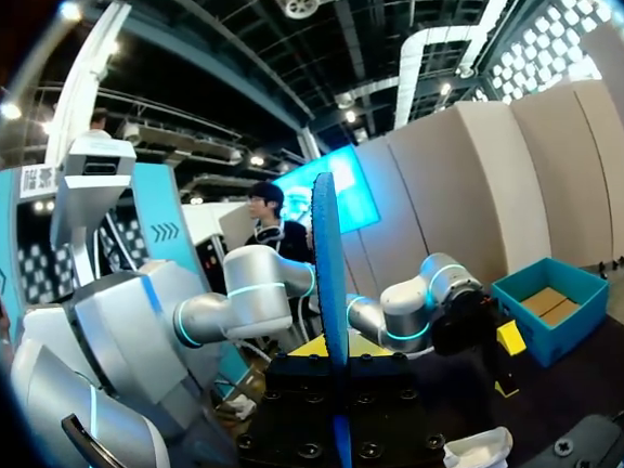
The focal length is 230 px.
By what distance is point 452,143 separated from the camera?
1420mm

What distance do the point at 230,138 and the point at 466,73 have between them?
6.28m

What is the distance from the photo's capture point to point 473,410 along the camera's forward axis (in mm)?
318

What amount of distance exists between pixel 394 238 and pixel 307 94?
476.0 centimetres

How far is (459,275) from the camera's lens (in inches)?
13.92

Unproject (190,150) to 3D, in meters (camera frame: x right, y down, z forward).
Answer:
(-2.803, -1.909, 4.403)

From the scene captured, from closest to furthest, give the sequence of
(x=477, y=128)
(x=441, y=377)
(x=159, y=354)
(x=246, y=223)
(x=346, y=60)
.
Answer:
(x=159, y=354) < (x=441, y=377) < (x=477, y=128) < (x=246, y=223) < (x=346, y=60)

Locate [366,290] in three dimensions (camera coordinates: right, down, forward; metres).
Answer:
(0.511, 0.537, 2.060)

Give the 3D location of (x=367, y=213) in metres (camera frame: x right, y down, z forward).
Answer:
(0.418, -0.154, 1.681)

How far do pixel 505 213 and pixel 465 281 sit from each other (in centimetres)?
154.2

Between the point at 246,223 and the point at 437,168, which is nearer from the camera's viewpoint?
the point at 437,168

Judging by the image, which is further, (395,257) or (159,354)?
(395,257)

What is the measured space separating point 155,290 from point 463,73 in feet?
22.38

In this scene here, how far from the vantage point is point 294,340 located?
132.2 cm

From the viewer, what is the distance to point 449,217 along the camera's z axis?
1.62 m

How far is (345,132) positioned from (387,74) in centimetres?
233.7

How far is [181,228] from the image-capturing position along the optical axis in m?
2.37

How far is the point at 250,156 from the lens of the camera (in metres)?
5.85

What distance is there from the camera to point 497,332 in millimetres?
177

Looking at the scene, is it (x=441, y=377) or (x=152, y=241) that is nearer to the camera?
(x=441, y=377)

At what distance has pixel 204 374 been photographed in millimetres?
471

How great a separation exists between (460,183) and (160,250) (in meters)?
2.84

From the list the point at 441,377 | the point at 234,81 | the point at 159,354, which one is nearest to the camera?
the point at 159,354
